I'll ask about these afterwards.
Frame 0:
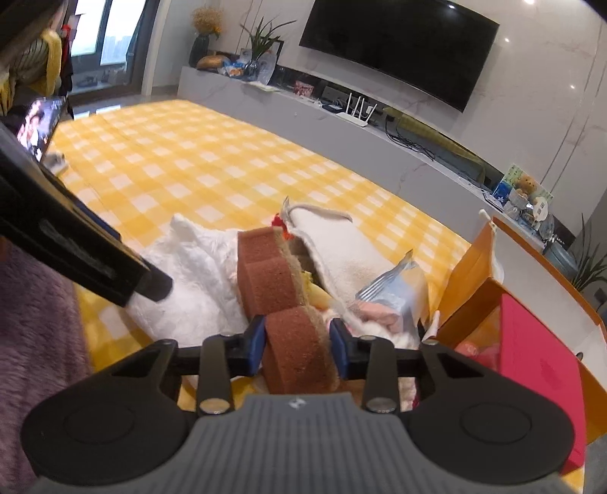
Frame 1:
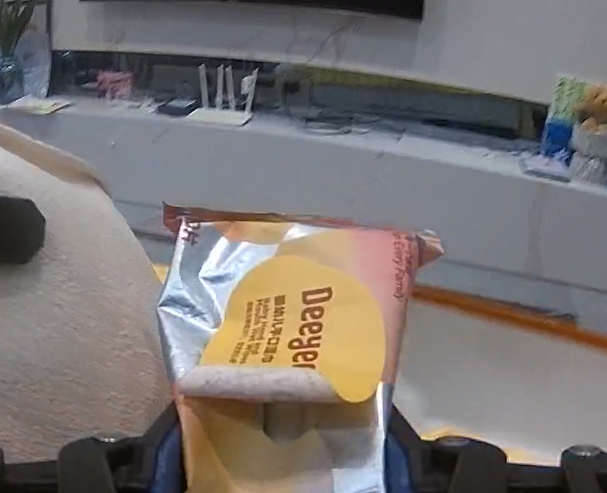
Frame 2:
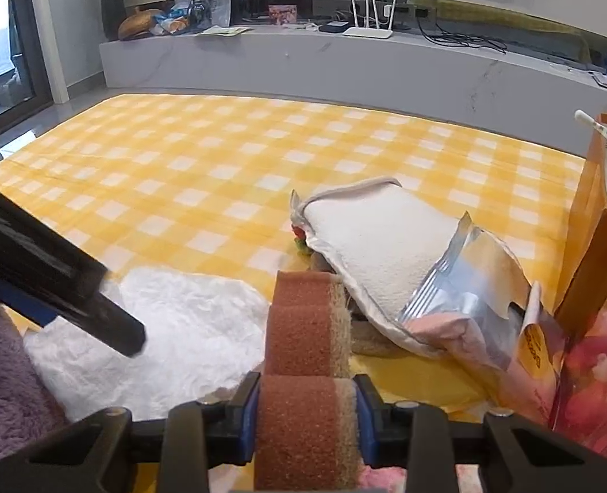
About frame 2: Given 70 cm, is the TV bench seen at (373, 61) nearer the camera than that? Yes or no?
no
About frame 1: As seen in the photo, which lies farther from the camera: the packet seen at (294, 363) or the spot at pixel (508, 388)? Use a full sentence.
Between the packet seen at (294, 363) and the spot at pixel (508, 388), the object deeper in the scene is the spot at pixel (508, 388).
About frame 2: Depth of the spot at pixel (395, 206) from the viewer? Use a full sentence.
Along the camera's viewing axis, the spot at pixel (395, 206) is 28.8 cm out.
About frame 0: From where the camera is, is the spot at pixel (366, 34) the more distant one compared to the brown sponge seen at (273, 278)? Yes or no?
yes
